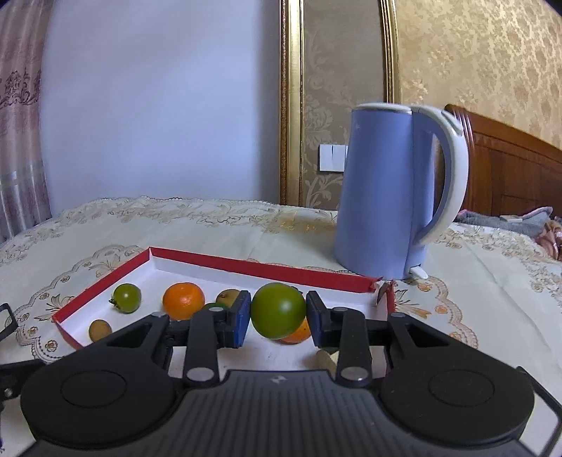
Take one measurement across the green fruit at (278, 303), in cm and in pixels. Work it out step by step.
Actual span ≈ 3.0 cm
Opposite edges: (278, 282), (278, 339)
Span in the image = 339 - 282 = 57 px
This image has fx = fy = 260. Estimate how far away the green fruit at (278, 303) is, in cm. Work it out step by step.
Depth = focal length * actual span / span in the image = 260 * 3.0 / 57 = 13.7 cm
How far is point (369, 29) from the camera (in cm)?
67.1
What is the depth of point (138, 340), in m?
0.08
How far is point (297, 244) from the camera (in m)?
0.45
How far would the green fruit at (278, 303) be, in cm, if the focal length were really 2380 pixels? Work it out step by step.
Depth = focal length * actual span / span in the image = 2380 * 3.0 / 57 = 125.3 cm
